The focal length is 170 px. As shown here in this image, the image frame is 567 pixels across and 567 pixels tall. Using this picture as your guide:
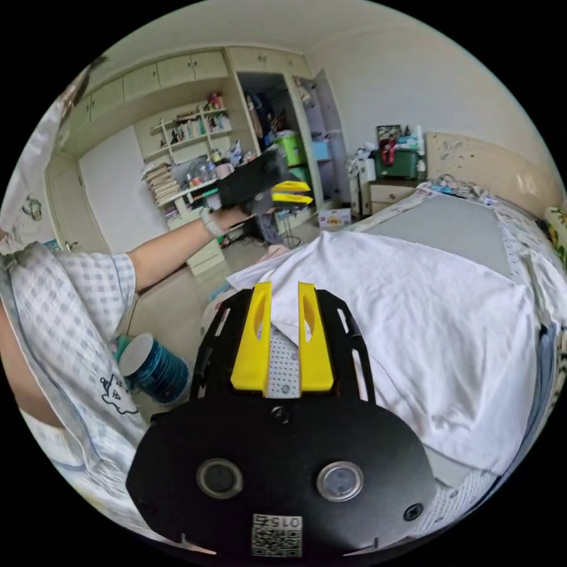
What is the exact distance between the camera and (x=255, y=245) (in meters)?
2.222

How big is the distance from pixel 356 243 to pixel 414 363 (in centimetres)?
30.3

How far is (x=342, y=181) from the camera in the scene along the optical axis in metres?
2.353

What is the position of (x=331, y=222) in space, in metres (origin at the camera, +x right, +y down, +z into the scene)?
(0.604, -0.854, 2.052)

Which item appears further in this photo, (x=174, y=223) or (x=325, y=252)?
(x=174, y=223)

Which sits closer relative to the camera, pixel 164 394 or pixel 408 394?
pixel 408 394

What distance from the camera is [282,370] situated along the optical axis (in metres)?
0.202

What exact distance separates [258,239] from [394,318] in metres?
2.263

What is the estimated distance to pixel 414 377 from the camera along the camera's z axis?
0.450 feet

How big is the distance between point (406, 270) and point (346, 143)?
2697 millimetres

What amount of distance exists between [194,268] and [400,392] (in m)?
2.219

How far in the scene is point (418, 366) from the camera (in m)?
0.144

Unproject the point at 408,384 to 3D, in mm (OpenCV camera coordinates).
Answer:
(134, 105, 135)

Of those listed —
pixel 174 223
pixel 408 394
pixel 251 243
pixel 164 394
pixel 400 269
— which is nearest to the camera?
pixel 408 394

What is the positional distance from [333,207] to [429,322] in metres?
2.880

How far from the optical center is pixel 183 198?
1.598 meters

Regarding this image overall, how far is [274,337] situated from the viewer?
24.1 cm

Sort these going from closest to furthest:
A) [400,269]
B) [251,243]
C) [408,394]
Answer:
[408,394]
[400,269]
[251,243]

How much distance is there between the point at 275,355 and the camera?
0.221 meters

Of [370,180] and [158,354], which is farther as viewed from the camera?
[370,180]

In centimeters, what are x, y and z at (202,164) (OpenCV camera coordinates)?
(-100.3, -148.3, 153.8)

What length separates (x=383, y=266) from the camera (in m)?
0.292

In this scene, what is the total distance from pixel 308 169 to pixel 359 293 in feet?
8.477
